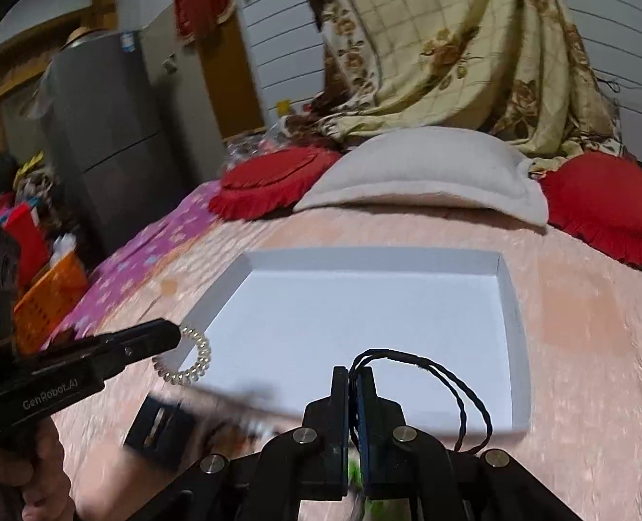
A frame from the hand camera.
Report the depth value at the spot at (503, 466). -> 5.1 cm
How far back from the lens is the spot at (220, 431)? -> 21.0 cm
Is distance camera to the spot at (306, 304) smaller than 50 cm? Answer yes or no. -> yes
Which is further into the scene, the spot at (128, 415) or the spot at (347, 226)? -> the spot at (347, 226)
Please tell me the depth of the spot at (217, 129) as seen from the camera. -> 152.0 cm
What's the distance from my viewpoint to the spot at (559, 414)? -> 14.5 cm
